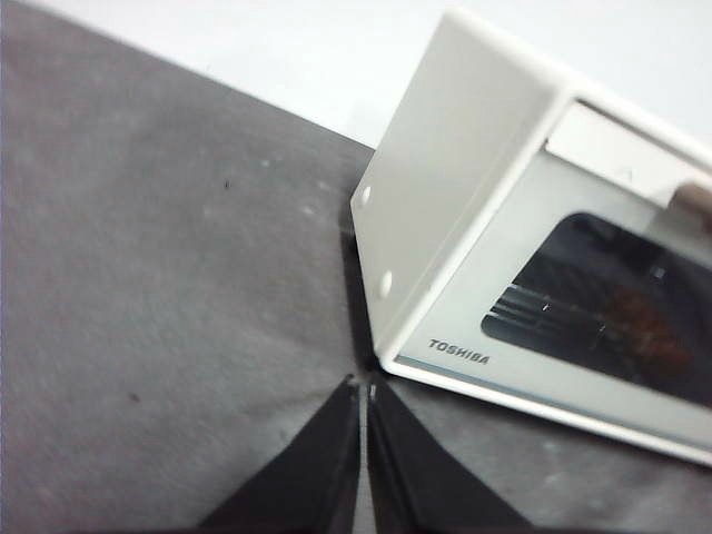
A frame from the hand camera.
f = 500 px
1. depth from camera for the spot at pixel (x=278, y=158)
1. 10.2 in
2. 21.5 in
2. 21.5 in
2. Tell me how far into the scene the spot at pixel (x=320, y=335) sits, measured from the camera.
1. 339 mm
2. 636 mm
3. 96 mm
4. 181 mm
1. 339 mm
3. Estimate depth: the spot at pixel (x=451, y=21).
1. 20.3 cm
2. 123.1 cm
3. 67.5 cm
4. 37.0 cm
4. 37.0 cm
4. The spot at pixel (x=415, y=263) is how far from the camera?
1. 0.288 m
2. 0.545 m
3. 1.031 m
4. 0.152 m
1. 0.288 m
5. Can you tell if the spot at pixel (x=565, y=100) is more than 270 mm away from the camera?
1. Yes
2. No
2. No
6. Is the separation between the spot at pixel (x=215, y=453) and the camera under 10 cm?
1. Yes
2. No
2. No
